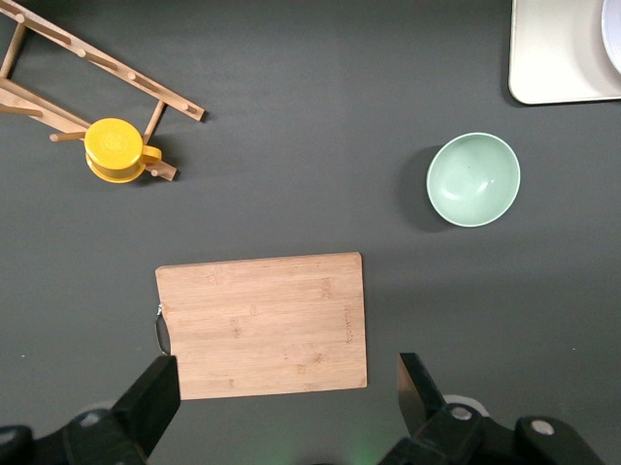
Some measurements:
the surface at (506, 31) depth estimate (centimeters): 54.6
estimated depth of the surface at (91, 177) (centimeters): 58.2
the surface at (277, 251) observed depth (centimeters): 60.8
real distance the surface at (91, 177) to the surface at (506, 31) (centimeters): 66.3
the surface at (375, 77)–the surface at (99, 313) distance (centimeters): 58.6
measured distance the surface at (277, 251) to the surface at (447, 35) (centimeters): 41.3
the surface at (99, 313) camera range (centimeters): 62.7
